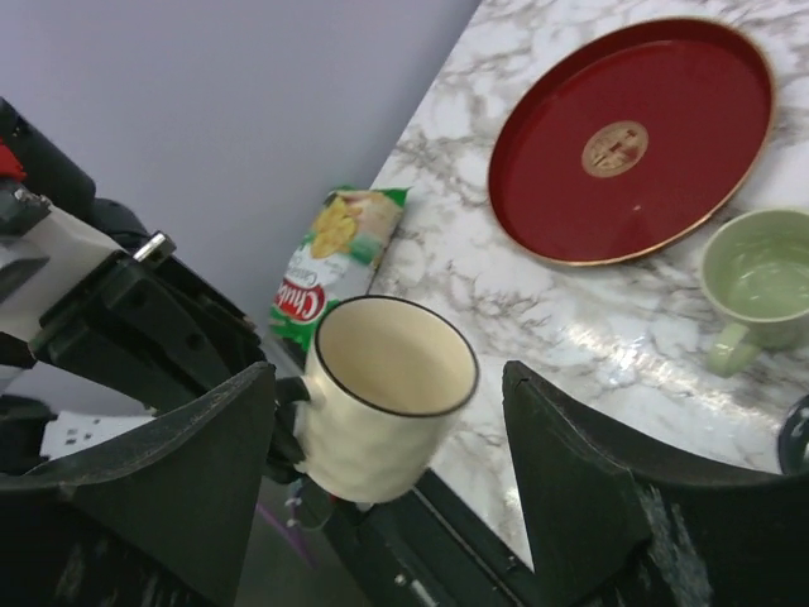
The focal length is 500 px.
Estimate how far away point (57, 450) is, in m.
0.481
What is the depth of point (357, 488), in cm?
26.1
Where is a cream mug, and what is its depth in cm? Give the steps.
Position in the image: (386, 385)
Edges: (313, 480), (431, 311)
Apparent size = sqrt((431 - 313)**2 + (480 - 311)**2) = 206 px
Actual size ~ 11.3 cm
Depth = focal length * actual size / apparent size = 500 * 11.3 / 206 = 27.4 cm
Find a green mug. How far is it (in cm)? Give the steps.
Position in the image: (754, 271)
Edges: (754, 211), (754, 358)
Apparent size = 358 - 211 = 147 px
Actual size ~ 11.7 cm
Depth = focal length * actual size / apparent size = 500 * 11.7 / 147 = 39.8 cm
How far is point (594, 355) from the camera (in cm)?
49.3
